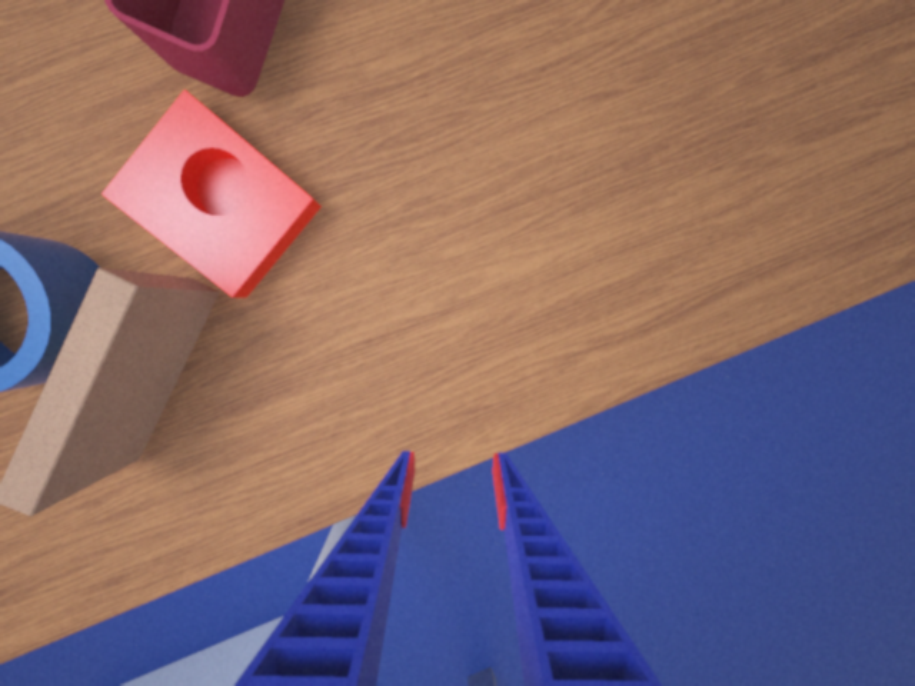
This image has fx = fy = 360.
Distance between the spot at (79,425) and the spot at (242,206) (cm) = 15.5
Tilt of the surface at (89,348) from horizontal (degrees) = 0
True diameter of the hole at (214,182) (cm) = 4.3
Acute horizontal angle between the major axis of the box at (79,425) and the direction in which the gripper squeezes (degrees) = 63
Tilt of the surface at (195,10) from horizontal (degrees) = 0
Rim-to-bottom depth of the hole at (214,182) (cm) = 1.8
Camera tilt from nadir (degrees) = 7
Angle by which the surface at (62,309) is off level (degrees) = 90
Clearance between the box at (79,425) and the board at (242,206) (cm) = 0.8
